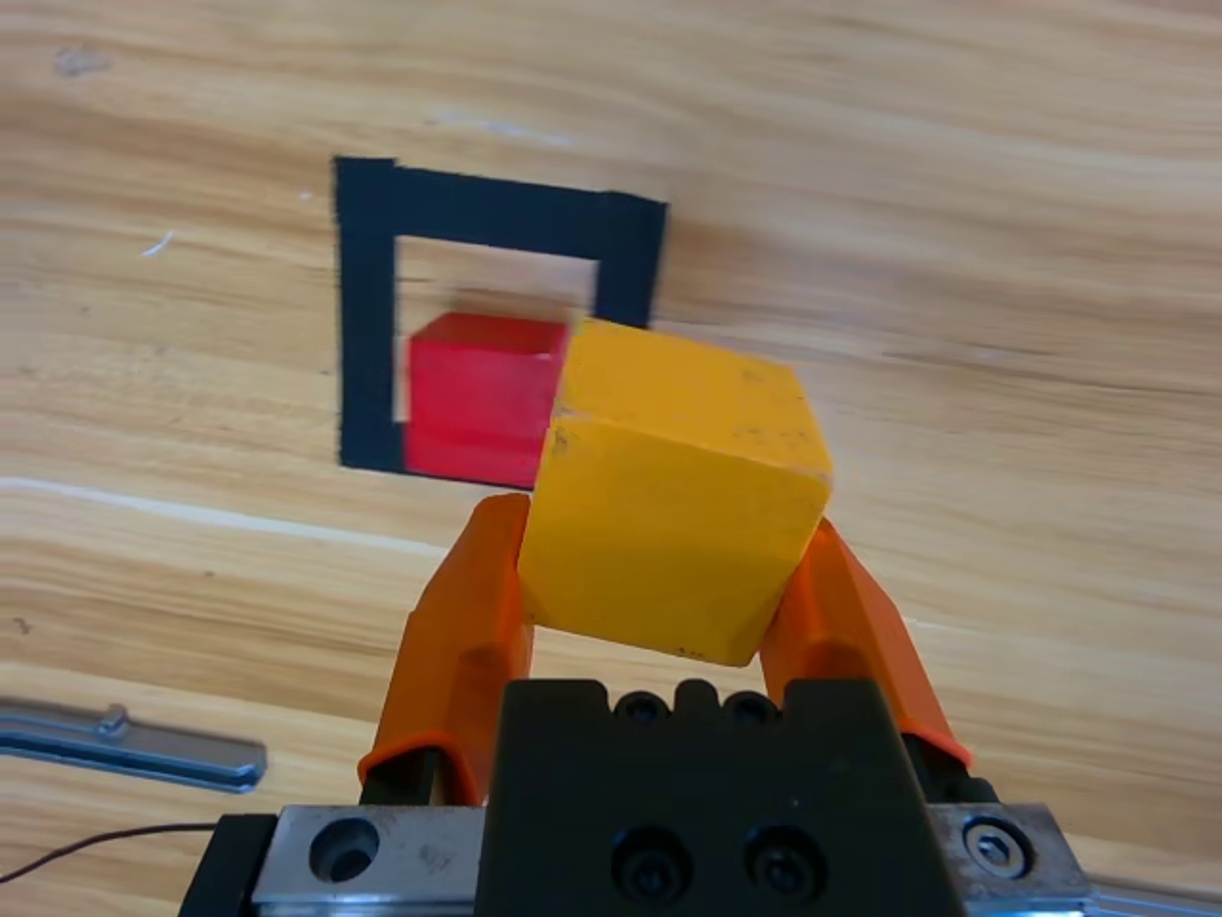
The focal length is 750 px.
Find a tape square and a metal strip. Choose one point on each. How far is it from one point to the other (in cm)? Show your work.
Tape square: pixel (369, 327), depth ≈ 24.5 cm
Metal strip: pixel (125, 744), depth ≈ 31.7 cm
Offset in the image plane ≈ 20.8 cm
Depth offset = 31.7 − 24.5 = 7.2 cm
Straight-line distance = √(offset in the image plane² + depth offset²) = √(20.8² + 7.2²) = 22.0 cm
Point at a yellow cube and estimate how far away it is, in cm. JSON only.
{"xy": [674, 501], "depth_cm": 11.3}
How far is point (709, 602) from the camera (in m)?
0.12
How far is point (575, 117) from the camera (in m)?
0.21
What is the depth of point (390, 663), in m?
0.30
